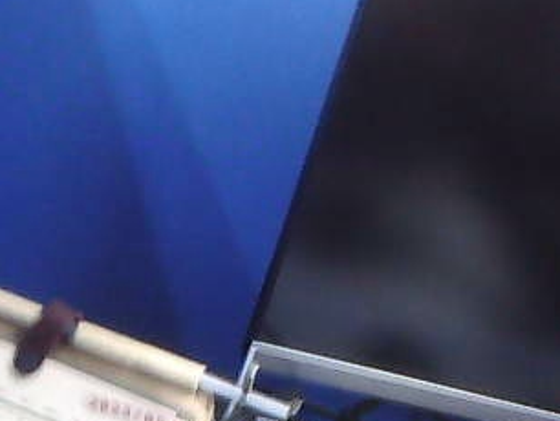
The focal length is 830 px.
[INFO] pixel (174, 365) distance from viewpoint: 42.4cm.
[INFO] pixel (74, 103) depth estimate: 58.0cm.
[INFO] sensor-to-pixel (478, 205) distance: 47.1cm.
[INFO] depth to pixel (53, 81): 57.3cm.
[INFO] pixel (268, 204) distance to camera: 62.0cm.
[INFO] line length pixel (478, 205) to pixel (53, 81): 30.1cm.
